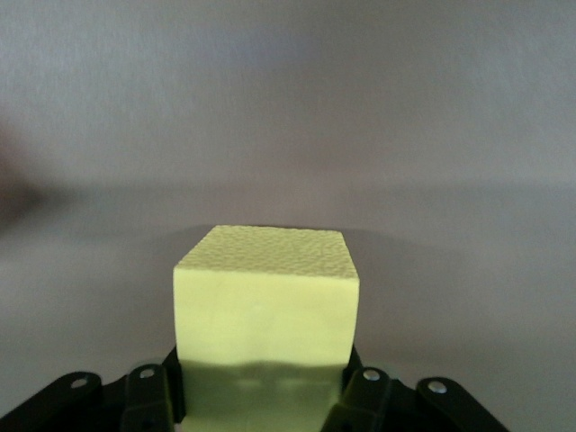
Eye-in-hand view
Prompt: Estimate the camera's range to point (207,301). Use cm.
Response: Its depth is about 11.0 cm.

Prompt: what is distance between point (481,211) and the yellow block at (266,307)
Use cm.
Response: About 13.2 cm.

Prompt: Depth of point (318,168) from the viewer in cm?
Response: I'd estimate 17.6 cm.

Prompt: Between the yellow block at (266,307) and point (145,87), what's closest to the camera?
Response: The yellow block at (266,307) is closer.

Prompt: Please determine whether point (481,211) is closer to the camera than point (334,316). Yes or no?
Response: no

